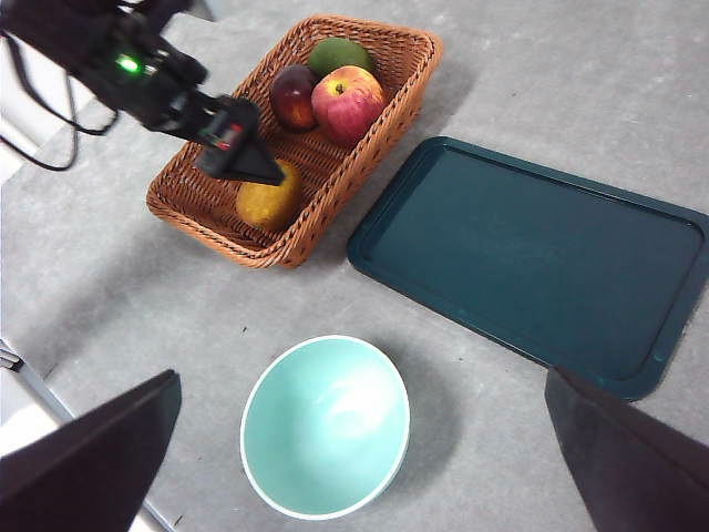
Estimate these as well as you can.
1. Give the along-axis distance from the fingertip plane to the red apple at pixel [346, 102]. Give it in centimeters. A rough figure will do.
38 cm.
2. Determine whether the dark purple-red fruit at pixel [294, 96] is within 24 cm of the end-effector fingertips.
Nope.
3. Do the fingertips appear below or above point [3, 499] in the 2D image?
Above.
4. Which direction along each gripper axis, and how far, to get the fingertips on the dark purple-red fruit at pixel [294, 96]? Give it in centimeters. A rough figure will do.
7 cm left, 5 cm up, 43 cm forward.
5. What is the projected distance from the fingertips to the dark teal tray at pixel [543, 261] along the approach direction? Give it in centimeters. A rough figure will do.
27 cm.
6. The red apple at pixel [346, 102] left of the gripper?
Yep.
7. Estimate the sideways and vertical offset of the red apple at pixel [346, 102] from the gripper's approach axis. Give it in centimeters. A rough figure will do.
2 cm left, 4 cm up.
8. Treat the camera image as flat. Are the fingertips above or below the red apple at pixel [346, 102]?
Below.
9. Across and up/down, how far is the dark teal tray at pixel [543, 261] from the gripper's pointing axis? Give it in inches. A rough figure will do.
6 in right, 3 in down.
